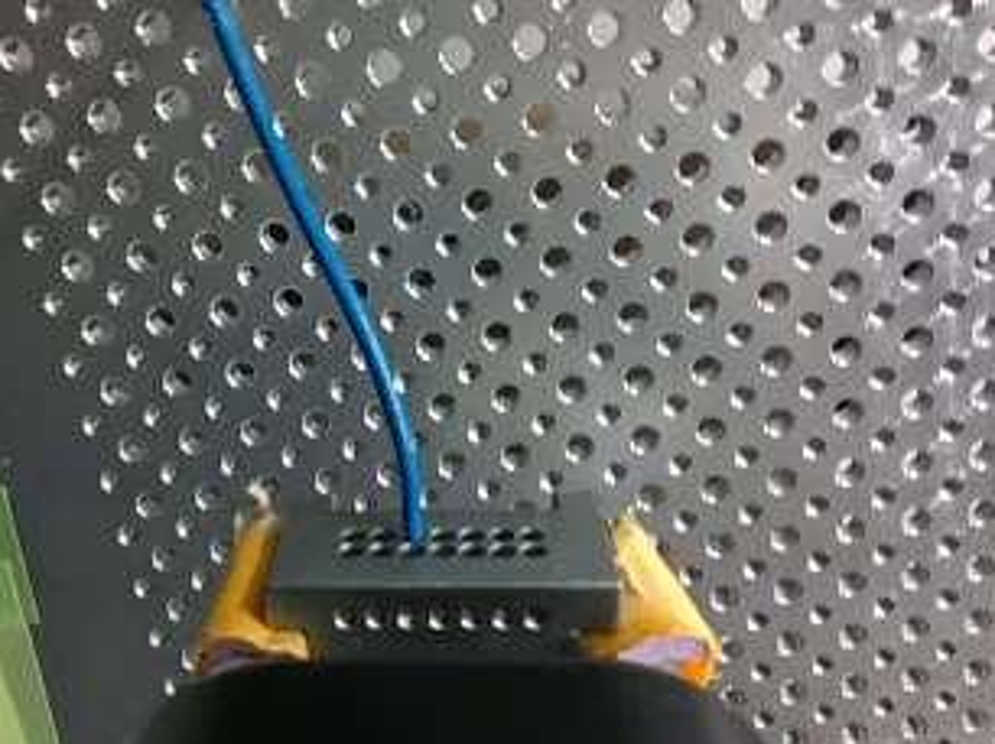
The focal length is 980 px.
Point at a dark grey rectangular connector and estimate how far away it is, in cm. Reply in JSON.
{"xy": [505, 586], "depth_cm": 11.8}
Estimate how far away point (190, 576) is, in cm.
33.0
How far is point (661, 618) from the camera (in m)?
0.121
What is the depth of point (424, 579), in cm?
11.9
